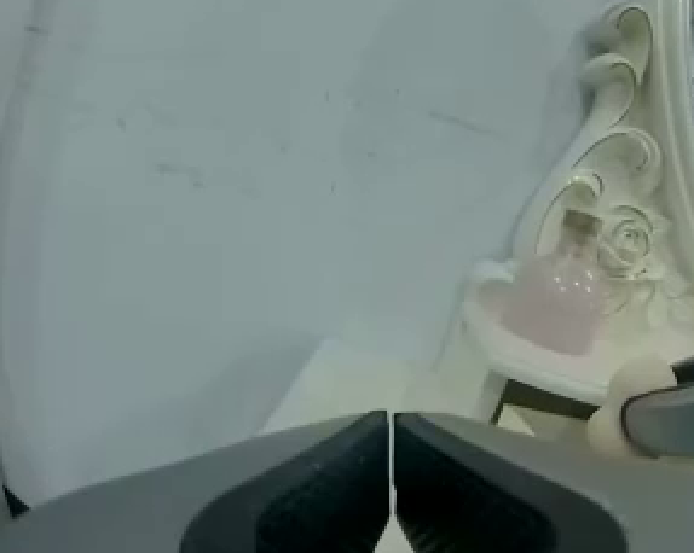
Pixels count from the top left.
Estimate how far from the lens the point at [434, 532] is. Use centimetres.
8.5 centimetres
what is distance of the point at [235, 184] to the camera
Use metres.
0.375 metres
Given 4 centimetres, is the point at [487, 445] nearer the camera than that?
nope
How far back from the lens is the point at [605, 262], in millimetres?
274 millimetres
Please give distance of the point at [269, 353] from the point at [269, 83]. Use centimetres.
29.2 centimetres
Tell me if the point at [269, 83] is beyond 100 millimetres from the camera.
yep
